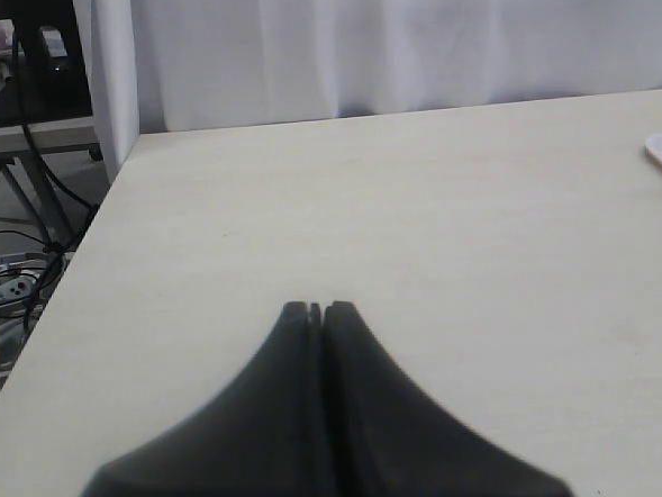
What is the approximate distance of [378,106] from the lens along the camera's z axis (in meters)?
0.630

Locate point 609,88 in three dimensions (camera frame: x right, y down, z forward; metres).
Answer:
(0.323, -0.186, 0.641)

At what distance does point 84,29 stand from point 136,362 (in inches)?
13.31

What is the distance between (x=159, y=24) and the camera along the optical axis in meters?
0.552

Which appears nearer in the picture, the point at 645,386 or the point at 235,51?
the point at 645,386

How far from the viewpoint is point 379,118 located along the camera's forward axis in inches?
24.77

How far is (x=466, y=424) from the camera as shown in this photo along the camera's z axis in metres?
0.305

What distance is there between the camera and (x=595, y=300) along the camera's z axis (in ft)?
1.223

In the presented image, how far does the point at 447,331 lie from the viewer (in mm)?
360

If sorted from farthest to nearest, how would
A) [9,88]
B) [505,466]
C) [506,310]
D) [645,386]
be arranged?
[9,88]
[506,310]
[645,386]
[505,466]

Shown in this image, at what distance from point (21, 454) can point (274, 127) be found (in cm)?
41.9

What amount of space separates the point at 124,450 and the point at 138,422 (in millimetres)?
18

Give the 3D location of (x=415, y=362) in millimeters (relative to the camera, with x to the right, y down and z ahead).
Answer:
(51, 69, 341)

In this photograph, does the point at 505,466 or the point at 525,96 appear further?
the point at 525,96

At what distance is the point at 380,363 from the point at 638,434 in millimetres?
262

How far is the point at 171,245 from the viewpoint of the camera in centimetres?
45.8

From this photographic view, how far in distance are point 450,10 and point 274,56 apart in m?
0.190

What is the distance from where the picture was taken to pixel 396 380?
0.287ft

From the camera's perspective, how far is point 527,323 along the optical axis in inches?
14.19

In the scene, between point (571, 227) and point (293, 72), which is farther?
point (293, 72)

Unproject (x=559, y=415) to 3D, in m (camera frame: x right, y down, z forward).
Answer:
(0.123, 0.089, 0.306)

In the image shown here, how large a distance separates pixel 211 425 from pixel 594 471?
0.269 metres

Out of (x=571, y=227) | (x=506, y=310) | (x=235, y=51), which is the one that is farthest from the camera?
(x=235, y=51)
